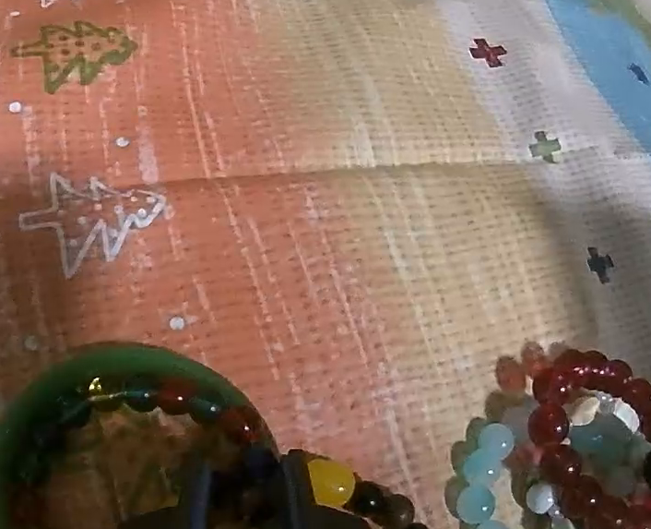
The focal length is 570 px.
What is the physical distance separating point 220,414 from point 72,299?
52 mm

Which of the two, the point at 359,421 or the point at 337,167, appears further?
the point at 337,167

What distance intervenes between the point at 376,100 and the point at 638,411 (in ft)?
0.501

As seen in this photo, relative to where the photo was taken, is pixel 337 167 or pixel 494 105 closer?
pixel 337 167

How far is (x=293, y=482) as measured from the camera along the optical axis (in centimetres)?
10.4

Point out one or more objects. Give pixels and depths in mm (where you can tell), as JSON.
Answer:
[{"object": "yellow-and-dark bracelet", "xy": [332, 481]}, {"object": "green bangle", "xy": [0, 490]}, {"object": "striped cloth", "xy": [327, 167], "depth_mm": 194}]

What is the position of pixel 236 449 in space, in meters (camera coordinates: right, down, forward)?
(-0.020, 0.043, 0.127)

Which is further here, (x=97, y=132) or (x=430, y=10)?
(x=430, y=10)

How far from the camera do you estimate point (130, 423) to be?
13.2 centimetres

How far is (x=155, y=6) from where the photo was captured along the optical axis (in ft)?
0.681

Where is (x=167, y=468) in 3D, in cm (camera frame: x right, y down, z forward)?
(-3.8, 5.0, 12.9)

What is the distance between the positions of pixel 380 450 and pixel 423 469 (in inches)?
0.58

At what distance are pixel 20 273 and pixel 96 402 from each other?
4.3 cm

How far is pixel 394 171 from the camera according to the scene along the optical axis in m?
0.204

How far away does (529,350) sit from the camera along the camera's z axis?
187mm

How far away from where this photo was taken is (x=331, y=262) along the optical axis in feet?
0.575

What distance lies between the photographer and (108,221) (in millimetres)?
157

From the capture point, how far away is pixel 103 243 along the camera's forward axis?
0.153 metres
